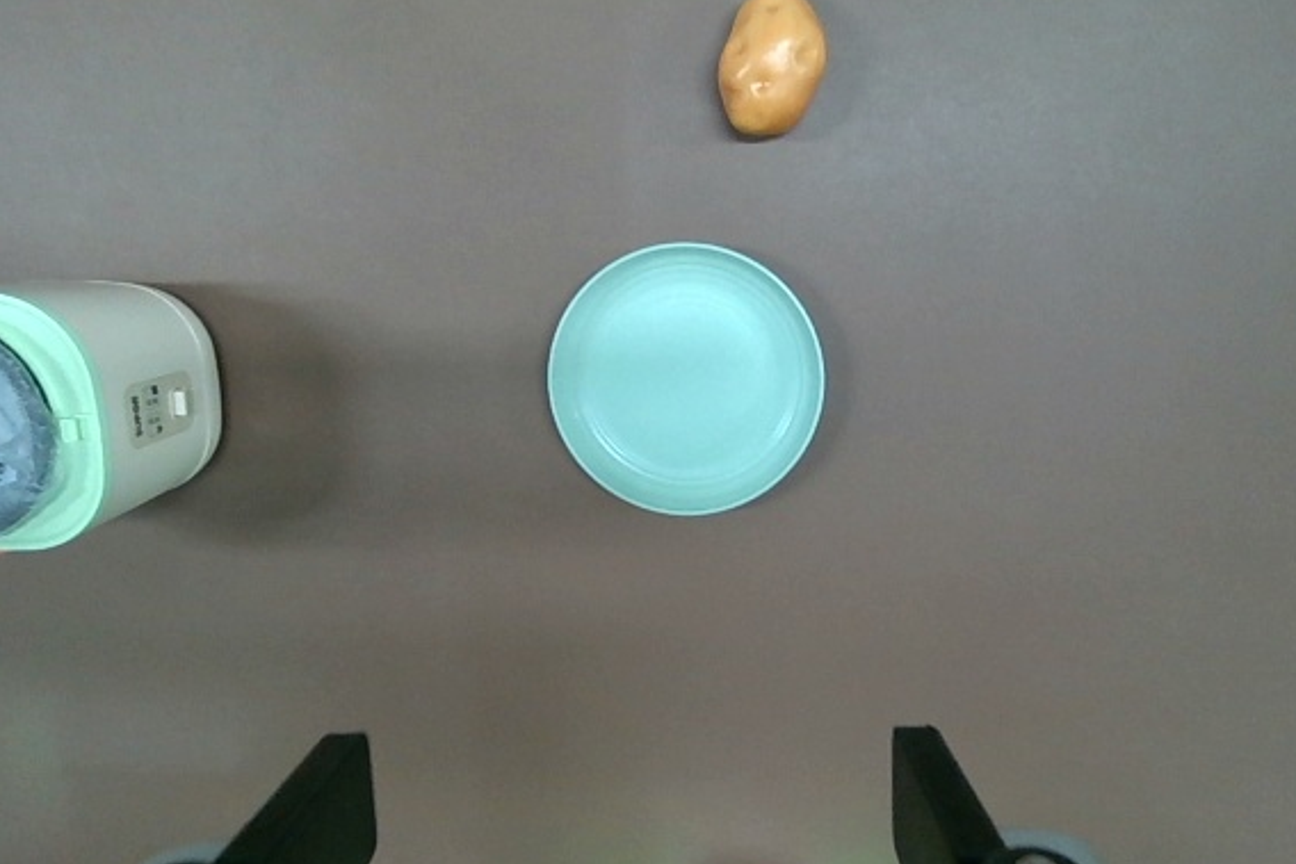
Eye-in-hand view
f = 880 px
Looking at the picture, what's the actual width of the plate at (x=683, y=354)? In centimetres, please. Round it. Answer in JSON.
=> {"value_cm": 20}
